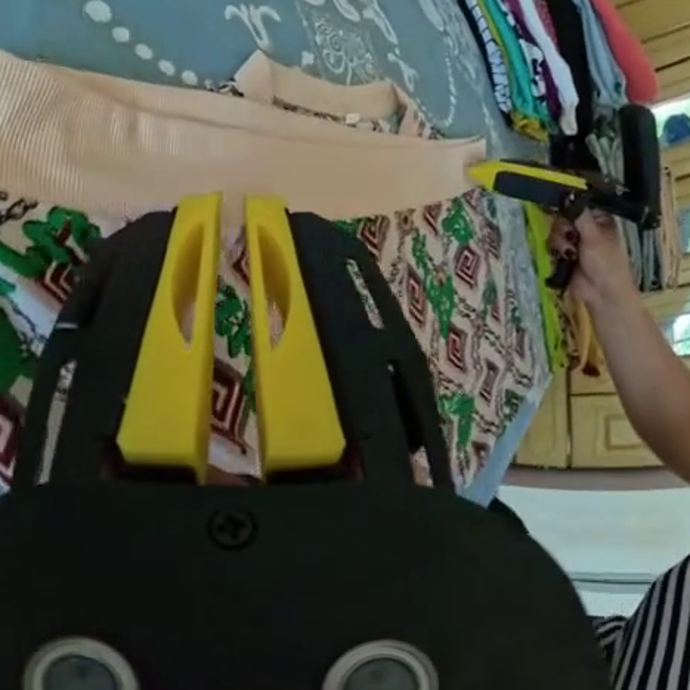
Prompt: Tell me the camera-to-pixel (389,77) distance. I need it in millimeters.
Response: 446

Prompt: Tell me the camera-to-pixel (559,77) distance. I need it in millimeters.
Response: 742

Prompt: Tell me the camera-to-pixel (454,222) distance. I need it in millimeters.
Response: 522

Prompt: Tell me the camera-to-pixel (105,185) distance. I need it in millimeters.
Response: 178

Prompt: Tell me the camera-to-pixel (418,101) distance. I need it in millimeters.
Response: 502

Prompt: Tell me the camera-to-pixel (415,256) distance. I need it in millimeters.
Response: 438

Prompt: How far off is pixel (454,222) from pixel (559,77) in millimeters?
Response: 568

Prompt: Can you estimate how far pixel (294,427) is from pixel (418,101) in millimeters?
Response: 556

